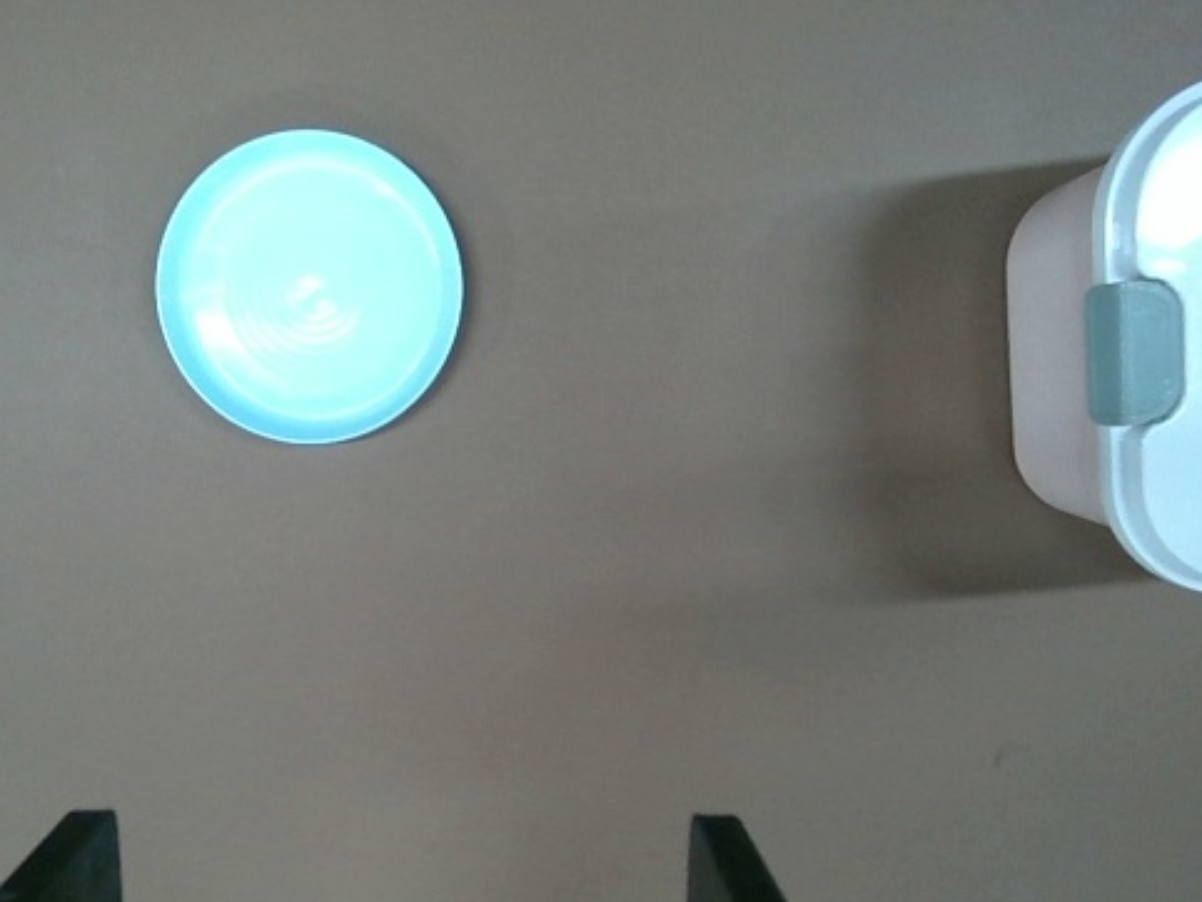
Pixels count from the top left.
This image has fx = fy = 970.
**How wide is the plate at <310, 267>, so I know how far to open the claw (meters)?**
0.184m or so.

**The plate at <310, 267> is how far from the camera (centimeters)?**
Roughly 58.9cm.

